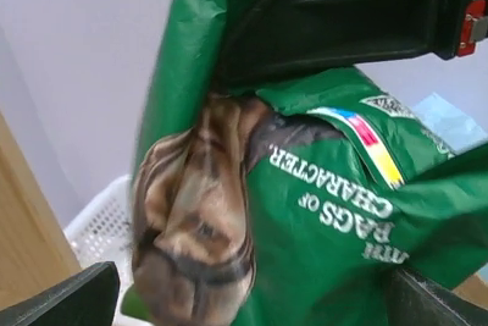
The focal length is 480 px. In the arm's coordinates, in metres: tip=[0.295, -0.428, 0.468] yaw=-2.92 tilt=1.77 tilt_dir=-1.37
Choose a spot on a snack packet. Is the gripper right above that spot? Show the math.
Snack packet: pixel (283, 195)
Where the gripper would land: (251, 291)
Error right in the image ≈ 0.013 m
Error up in the image ≈ 0.012 m
Image right, in the arm's axes = (cos(yaw), sin(yaw)) = (cos(-2.92), sin(-2.92)) = (-0.976, -0.220)
Image up, in the arm's axes = (-sin(yaw), cos(yaw)) = (0.220, -0.976)
Move = error right · image right + error up · image up = 0.013 · (-0.976, -0.220) + 0.012 · (0.220, -0.976) = (-0.010, -0.015) m
Goal = tip + move = (0.295, -0.428) + (-0.010, -0.015) = (0.285, -0.443) m
Length of the move = √((-0.010)² + (-0.015)²) = 0.018 m
Lined up (within 0.02 m)? 0.018 < 0.02, so yes
